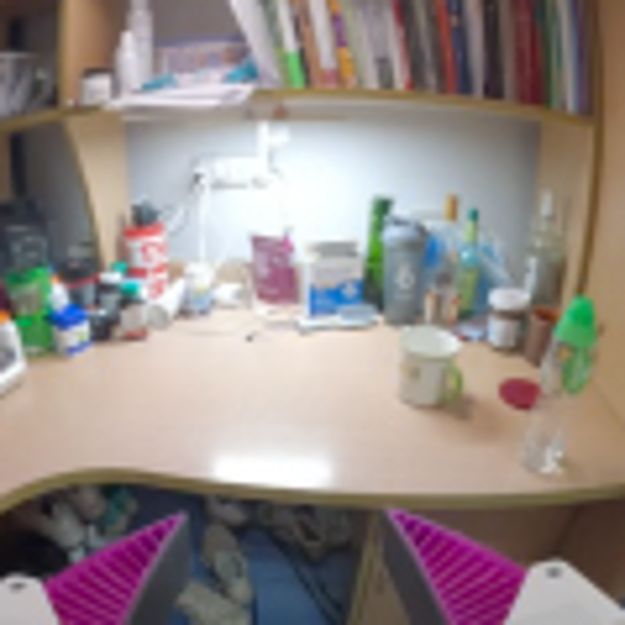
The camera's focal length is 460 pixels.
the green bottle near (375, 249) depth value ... 96.4 cm
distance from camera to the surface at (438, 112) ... 102.9 cm
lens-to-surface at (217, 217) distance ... 117.0 cm
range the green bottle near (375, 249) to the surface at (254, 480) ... 58.9 cm
